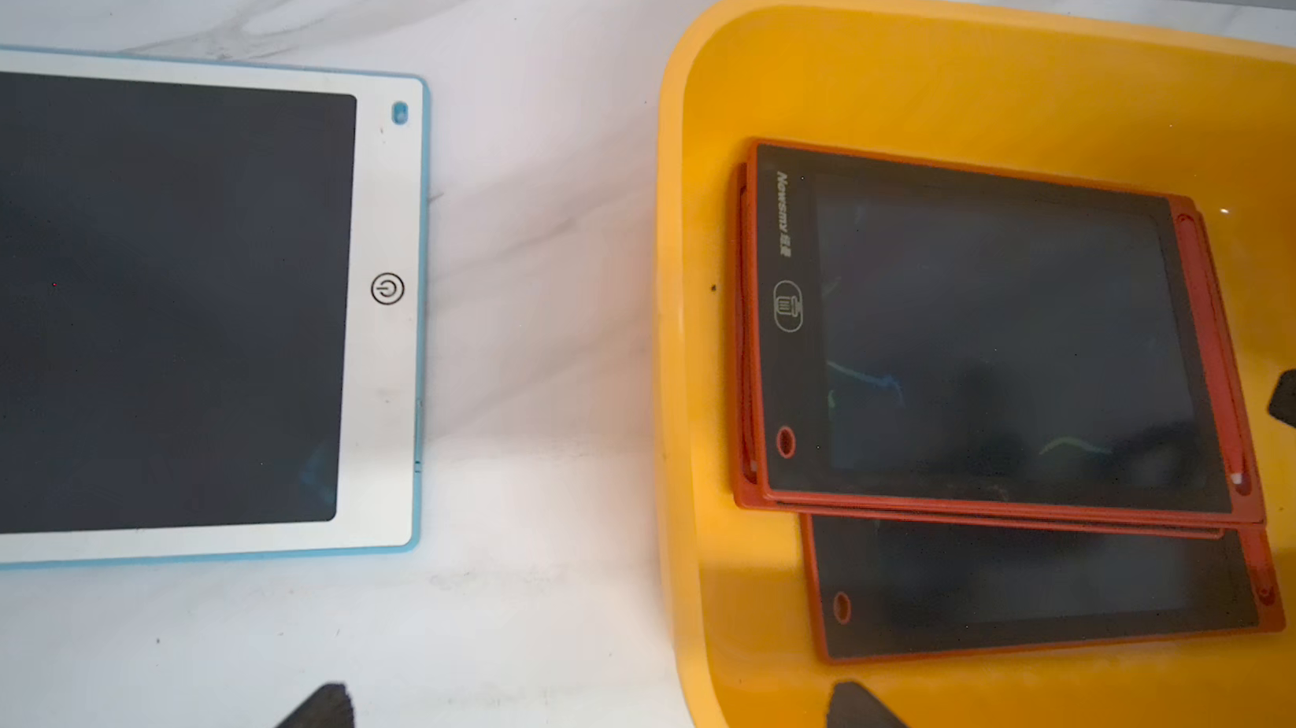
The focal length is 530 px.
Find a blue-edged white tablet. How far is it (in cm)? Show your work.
Pixel: (137, 238)
Endpoints: (137, 58), (137, 557)
Size in pixels = 557 - 58 = 499 px
True size ≈ 18.7 cm
Distance = focal length * true size / size in pixels = 530 * 18.7 / 499 = 19.9 cm
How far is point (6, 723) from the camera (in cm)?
17.3
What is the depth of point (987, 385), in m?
0.214
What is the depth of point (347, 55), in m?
0.231
